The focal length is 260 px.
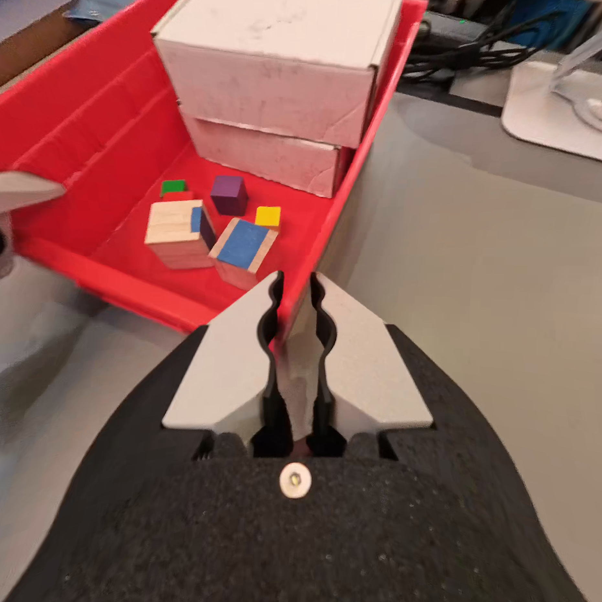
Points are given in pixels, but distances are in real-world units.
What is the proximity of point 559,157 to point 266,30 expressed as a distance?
1.056 feet

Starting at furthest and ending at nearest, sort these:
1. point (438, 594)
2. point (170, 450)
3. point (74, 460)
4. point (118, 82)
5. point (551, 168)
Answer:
point (551, 168) > point (118, 82) > point (74, 460) > point (170, 450) > point (438, 594)

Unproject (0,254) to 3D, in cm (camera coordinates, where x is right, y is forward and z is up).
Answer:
(-18.5, 15.9, 2.8)

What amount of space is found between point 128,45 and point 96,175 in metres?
0.10

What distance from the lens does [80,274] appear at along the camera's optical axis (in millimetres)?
158

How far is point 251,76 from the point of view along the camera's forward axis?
0.18 metres

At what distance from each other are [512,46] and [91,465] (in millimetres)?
602

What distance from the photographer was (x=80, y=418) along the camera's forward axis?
18.0 cm

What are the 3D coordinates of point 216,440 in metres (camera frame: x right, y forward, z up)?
(-0.020, 0.060, -0.032)

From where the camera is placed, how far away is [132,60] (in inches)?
8.26

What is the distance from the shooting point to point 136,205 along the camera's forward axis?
0.25 metres

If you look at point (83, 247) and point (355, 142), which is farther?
point (83, 247)

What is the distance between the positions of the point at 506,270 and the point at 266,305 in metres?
0.23

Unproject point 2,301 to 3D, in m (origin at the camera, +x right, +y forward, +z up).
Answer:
(-0.248, 0.215, -0.001)

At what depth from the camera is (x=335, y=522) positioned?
44 mm

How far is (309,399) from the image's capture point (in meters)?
0.18

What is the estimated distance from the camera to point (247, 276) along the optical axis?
0.19 m

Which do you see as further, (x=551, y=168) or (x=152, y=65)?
(x=551, y=168)

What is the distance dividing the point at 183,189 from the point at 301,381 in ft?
0.65

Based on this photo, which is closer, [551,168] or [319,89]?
[319,89]

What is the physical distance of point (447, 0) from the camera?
1.37 meters

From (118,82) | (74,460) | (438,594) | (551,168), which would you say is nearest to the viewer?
(438,594)

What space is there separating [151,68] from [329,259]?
22.5 cm
